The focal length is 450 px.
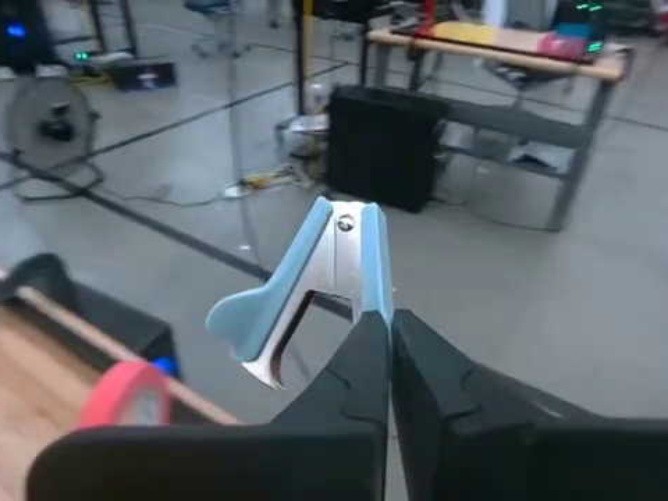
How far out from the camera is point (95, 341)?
0.555 meters

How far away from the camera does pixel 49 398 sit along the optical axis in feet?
1.651

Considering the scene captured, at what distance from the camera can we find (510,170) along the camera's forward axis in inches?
116.82

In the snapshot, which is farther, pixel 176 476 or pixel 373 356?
pixel 373 356

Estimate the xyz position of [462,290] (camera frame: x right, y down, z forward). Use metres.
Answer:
(0.577, 0.177, 2.005)

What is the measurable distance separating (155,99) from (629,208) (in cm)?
373.5

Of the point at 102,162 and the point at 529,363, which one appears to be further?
the point at 102,162

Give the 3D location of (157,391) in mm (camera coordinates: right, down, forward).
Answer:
(-171, 138, 441)

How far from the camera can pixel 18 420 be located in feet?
1.574

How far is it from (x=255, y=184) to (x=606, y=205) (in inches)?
83.56

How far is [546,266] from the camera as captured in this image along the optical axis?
7.122 feet

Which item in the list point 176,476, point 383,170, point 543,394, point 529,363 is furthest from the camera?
point 383,170

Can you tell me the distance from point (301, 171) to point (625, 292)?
185.5 centimetres

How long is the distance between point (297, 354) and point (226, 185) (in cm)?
142.1

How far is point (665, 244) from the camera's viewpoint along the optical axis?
2357 millimetres

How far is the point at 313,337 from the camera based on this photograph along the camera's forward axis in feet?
5.701

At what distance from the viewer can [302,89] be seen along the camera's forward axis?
10.095ft

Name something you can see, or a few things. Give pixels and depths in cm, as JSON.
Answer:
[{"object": "light-blue staple remover", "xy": [313, 284], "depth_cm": 12.4}]
